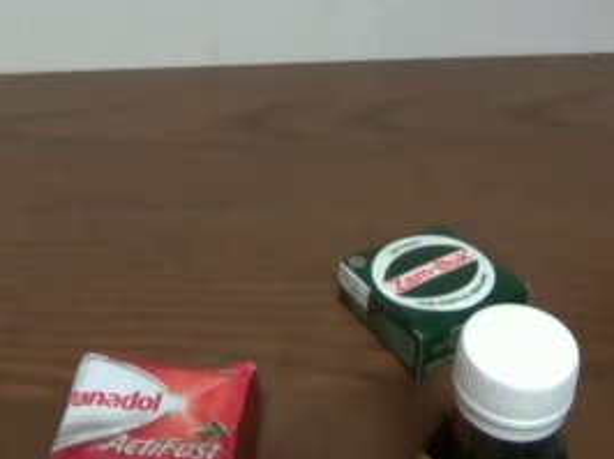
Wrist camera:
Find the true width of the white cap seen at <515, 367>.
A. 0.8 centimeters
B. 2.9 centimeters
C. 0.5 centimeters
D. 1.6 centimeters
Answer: B. 2.9 centimeters
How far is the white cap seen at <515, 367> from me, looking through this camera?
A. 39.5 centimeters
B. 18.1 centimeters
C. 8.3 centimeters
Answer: B. 18.1 centimeters
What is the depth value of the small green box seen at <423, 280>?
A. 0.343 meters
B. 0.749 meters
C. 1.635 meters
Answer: A. 0.343 meters
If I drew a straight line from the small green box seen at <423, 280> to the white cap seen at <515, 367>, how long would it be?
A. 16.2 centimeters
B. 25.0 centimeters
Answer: A. 16.2 centimeters
